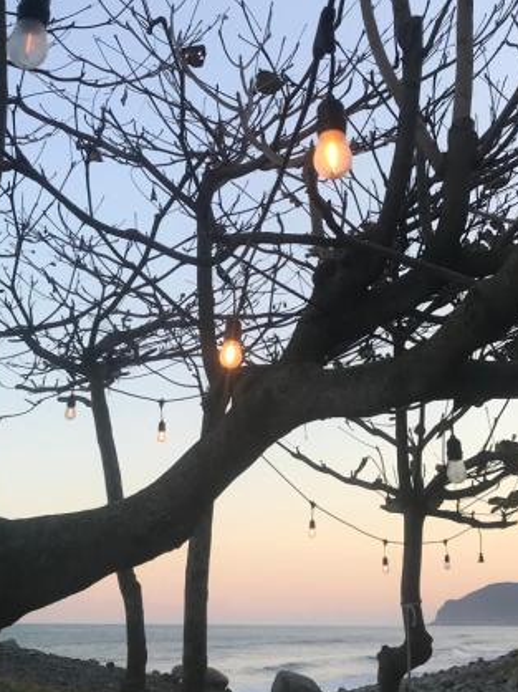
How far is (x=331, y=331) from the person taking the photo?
4570 mm

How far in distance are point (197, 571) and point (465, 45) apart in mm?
4729

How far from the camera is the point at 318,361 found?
14.9 feet

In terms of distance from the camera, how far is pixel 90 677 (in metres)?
14.6

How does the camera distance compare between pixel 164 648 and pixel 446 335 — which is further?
pixel 164 648

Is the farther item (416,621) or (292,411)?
(416,621)

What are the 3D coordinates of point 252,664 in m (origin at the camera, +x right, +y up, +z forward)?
(-0.40, -17.70, 56.61)

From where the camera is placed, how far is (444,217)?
14.0 feet

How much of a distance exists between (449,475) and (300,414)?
6.64 metres

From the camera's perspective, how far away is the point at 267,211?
5193mm

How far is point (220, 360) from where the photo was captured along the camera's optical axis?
253 inches

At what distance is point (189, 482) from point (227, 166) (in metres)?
3.17

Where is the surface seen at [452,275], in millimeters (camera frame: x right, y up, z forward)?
(731, 268, 3775)

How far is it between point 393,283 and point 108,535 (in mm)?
1715

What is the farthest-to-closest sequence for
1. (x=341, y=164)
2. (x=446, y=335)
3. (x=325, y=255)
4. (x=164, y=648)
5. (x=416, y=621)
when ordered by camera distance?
(x=164, y=648) → (x=416, y=621) → (x=325, y=255) → (x=446, y=335) → (x=341, y=164)

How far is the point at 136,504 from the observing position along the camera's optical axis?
4.39m

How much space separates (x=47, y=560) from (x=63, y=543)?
0.35 ft

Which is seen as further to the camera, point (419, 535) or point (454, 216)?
point (419, 535)

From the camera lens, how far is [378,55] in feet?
13.5

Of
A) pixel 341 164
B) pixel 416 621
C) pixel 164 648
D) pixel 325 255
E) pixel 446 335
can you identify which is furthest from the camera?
pixel 164 648

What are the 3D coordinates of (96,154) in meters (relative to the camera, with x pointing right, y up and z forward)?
(-1.08, 1.27, 6.49)

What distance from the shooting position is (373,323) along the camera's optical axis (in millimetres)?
4693

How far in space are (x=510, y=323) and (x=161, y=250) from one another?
1.38 metres
